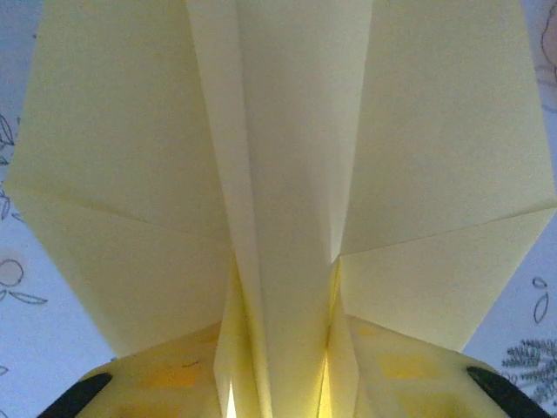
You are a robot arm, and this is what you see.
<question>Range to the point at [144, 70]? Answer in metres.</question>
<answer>0.094 m</answer>
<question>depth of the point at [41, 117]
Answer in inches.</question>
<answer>3.8 in</answer>
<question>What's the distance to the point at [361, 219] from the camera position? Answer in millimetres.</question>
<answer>93 mm</answer>
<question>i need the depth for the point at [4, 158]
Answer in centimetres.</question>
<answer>9.9 cm</answer>
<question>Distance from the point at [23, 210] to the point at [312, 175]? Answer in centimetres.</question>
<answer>8.5 cm</answer>
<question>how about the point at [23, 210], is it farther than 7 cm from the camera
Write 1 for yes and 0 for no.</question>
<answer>1</answer>
